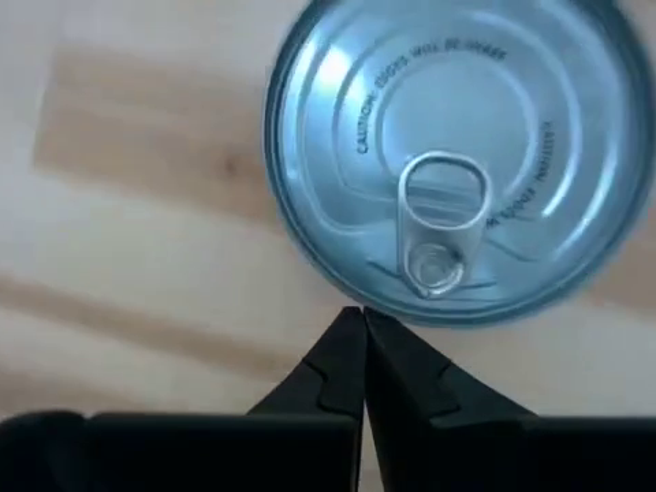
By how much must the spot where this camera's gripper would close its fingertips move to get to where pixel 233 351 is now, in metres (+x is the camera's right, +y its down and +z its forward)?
(-0.037, 0.013, 0.022)

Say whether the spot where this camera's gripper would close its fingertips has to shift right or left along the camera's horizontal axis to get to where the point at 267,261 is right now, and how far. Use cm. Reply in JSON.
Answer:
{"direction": "left", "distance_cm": 2.6}

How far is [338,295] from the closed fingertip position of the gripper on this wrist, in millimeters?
23

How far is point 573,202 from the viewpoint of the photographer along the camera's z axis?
0.13 m

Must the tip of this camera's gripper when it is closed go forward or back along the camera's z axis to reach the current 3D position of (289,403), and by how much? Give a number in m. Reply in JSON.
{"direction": "back", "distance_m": 0.049}

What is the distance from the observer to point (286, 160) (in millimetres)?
128

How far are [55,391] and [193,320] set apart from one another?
0.05m

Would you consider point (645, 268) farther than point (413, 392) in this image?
Yes

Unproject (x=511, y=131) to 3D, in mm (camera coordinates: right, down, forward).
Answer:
(52, -32, 127)

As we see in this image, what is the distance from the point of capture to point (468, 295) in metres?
0.13

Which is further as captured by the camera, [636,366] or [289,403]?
[636,366]

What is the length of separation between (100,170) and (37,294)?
0.139 feet

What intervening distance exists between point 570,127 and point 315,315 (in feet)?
0.29

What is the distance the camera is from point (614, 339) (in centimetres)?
13.0

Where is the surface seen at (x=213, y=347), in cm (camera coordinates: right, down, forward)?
(-3.4, 3.0, 13.2)

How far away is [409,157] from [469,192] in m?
0.02

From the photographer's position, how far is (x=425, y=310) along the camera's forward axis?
129 mm

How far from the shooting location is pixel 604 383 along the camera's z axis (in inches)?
5.14

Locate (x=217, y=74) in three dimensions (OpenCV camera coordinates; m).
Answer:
(-0.032, -0.050, 0.129)

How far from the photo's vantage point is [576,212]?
128 millimetres

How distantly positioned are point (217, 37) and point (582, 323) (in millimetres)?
135

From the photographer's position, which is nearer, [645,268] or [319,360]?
[319,360]

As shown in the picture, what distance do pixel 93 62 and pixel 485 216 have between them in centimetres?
12.3

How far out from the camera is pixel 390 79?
0.415 ft

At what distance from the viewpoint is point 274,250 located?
0.13 meters
